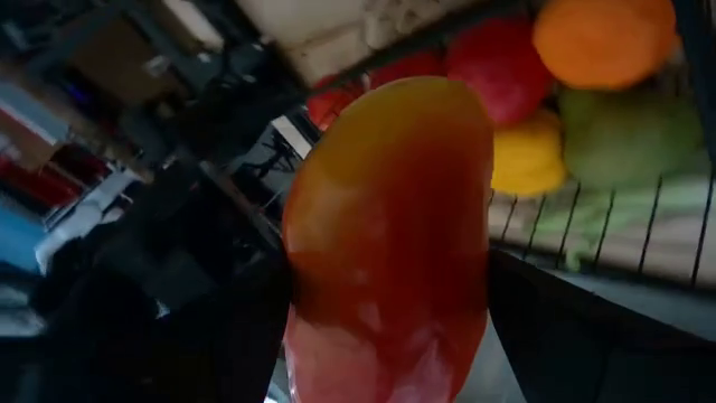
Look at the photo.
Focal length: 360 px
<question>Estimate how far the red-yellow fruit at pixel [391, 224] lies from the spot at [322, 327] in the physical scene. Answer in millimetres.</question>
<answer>about 34 millimetres</answer>
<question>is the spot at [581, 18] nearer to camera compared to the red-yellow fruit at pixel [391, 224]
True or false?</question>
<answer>false</answer>
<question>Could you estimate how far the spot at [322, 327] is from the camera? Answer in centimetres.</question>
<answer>about 9.4 centimetres</answer>
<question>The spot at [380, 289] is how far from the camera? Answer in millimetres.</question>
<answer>about 87 millimetres</answer>
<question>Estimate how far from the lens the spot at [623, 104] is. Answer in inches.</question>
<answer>about 9.6 inches</answer>
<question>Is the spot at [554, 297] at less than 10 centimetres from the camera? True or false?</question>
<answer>true</answer>
